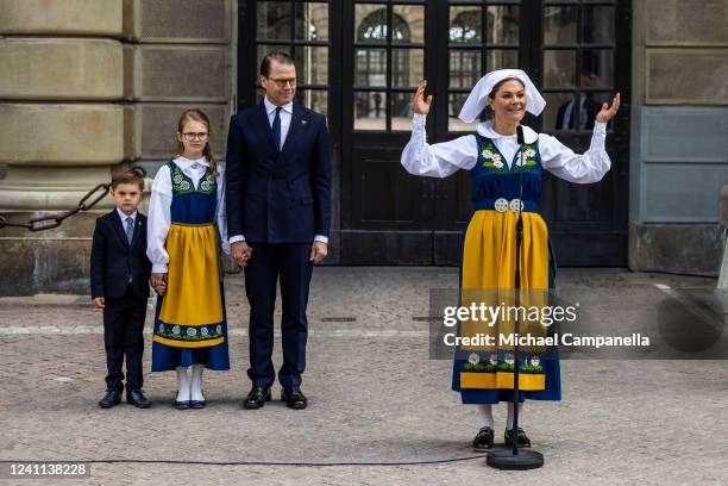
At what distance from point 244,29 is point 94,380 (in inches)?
347

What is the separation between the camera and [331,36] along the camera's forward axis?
24.5 metres

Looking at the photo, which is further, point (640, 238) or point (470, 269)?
point (640, 238)

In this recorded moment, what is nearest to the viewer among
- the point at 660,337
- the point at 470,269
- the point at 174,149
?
the point at 470,269

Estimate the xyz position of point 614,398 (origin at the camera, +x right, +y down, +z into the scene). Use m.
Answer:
(1.42, 0.88, 15.29)

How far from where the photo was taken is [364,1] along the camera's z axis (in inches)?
964

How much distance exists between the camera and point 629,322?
65.8 ft

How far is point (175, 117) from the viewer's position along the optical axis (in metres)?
23.6

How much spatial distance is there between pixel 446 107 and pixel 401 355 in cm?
725

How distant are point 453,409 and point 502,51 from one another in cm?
1020

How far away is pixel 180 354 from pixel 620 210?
34.4 ft

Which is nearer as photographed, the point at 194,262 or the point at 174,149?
the point at 194,262

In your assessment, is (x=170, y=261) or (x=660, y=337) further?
(x=660, y=337)

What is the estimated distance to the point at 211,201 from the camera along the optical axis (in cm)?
1492

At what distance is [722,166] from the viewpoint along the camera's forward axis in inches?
955

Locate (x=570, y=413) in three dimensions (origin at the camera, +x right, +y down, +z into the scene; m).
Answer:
(1.11, 0.92, 14.54)

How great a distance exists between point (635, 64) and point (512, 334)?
11.9 meters

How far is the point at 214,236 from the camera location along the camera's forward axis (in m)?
15.0

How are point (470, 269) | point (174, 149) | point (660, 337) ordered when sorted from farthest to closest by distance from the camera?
point (174, 149), point (660, 337), point (470, 269)

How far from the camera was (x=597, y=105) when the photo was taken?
24558 millimetres

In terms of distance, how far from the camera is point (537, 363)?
12.9m

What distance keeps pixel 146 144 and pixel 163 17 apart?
1.12 meters

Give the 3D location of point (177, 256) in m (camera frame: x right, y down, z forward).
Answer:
(-1.02, 0.08, 14.85)
